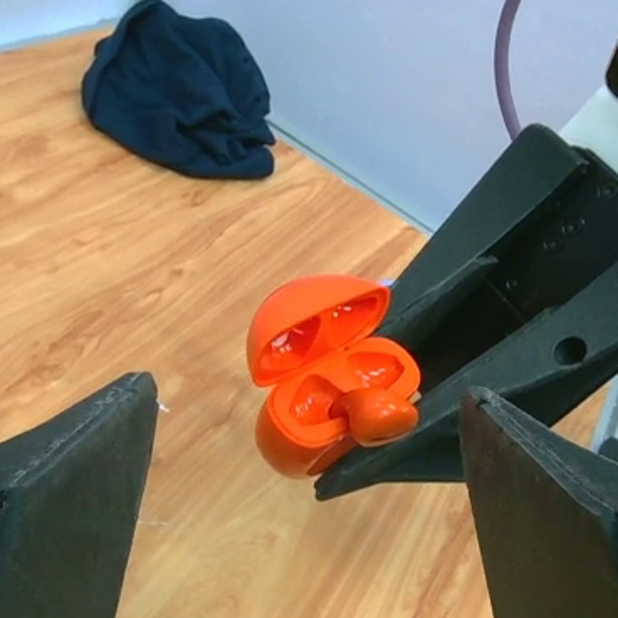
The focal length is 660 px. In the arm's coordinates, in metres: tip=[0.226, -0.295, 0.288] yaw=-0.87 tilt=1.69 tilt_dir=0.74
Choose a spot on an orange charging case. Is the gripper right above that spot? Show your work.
Orange charging case: at (338, 378)
Where the gripper would land: (287, 426)
Gap right in the picture ≈ 0.011 m
Gap up in the picture ≈ 0.015 m
Picture right, in the arm's axes = (cos(yaw), sin(yaw)) = (cos(-0.87), sin(-0.87)) = (0.645, -0.764)
Picture up, in the arm's axes = (-sin(yaw), cos(yaw)) = (0.764, 0.645)
Move = gap right × picture right + gap up × picture up = 0.011 × (0.645, -0.764) + 0.015 × (0.764, 0.645) = (0.019, 0.001) m
Target = tip + move = (0.226, -0.295) + (0.019, 0.001) = (0.245, -0.294) m
Distance to move = √(0.019² + 0.001²) = 0.019 m
Lined up (within 0.02 m)? 0.019 < 0.02, so yes
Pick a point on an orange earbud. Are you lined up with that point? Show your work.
Orange earbud: at (380, 415)
Where the gripper would land: (287, 426)
Gap right in the picture ≈ 0.022 m
Gap up in the picture ≈ 0.004 m
Picture right, in the arm's axes = (cos(yaw), sin(yaw)) = (cos(-0.87), sin(-0.87)) = (0.645, -0.764)
Picture up, in the arm's axes = (-sin(yaw), cos(yaw)) = (0.764, 0.645)
Move = gap right × picture right + gap up × picture up = 0.022 × (0.645, -0.764) + 0.004 × (0.764, 0.645) = (0.017, -0.014) m
Target = tip + move = (0.226, -0.295) + (0.017, -0.014) = (0.243, -0.309) m
Distance to move = √(0.017² + (-0.014)²) = 0.022 m
Lined up (within 0.02 m)? 0.022 ≥ 0.02, so no
